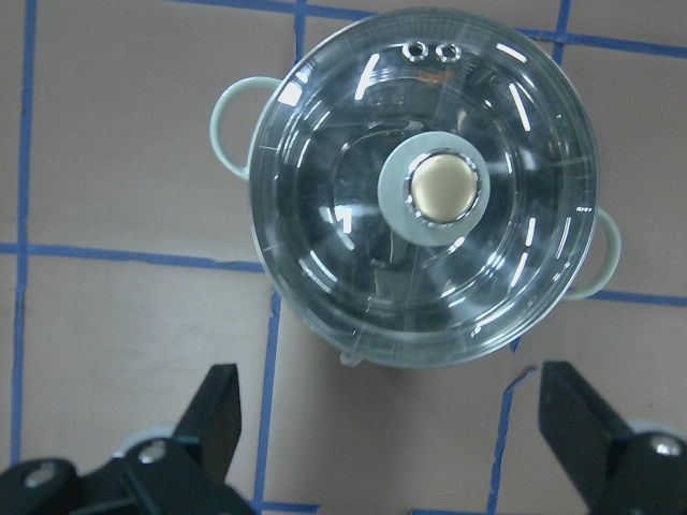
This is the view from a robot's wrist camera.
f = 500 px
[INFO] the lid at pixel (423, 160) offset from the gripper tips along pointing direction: 14 cm
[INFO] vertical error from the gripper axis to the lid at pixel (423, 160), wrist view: up 7 cm
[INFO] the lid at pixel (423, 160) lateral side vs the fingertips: right
